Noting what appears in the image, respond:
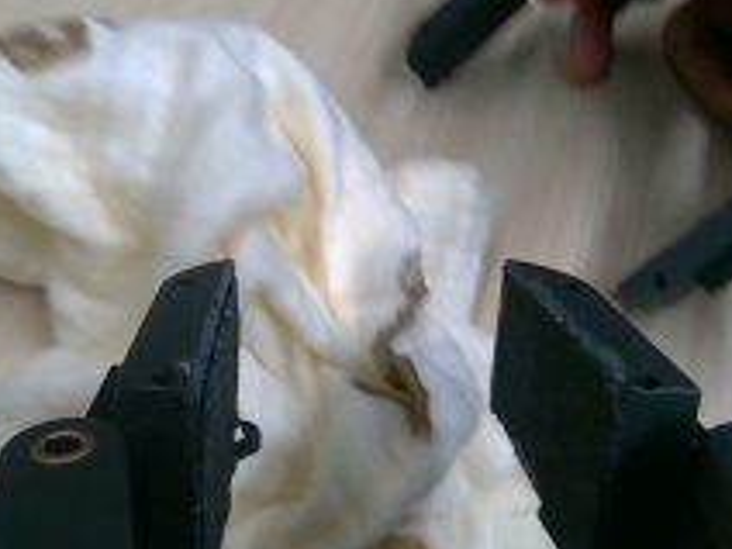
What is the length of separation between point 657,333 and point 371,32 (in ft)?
0.44

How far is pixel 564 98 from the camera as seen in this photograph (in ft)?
0.84

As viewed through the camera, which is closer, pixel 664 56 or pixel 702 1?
pixel 702 1

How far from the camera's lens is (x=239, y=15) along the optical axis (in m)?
0.25

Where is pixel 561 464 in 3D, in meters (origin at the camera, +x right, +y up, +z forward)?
(0.021, -0.021, 0.085)

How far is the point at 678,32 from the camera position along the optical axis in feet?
0.86

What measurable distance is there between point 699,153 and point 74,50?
0.643 ft

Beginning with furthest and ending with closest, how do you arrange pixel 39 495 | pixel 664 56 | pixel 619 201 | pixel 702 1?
pixel 664 56, pixel 702 1, pixel 619 201, pixel 39 495

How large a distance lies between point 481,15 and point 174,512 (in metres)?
0.20

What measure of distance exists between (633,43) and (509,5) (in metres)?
0.07

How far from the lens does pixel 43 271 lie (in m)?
0.17

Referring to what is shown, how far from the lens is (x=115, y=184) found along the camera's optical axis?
15.8cm

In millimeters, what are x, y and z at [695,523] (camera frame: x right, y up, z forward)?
(31, -24, 74)

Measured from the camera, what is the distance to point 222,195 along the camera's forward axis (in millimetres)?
148

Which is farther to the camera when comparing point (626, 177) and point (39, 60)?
point (626, 177)

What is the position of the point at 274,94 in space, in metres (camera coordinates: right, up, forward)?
(-0.021, 0.040, 0.167)

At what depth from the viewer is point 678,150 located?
0.25 m

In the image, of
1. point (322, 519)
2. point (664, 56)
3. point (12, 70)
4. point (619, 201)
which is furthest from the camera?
point (664, 56)

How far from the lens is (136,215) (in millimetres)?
158

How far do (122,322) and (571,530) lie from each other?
0.375 feet

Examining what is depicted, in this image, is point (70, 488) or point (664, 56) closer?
point (70, 488)

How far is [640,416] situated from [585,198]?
6.52 inches

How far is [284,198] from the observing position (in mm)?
149
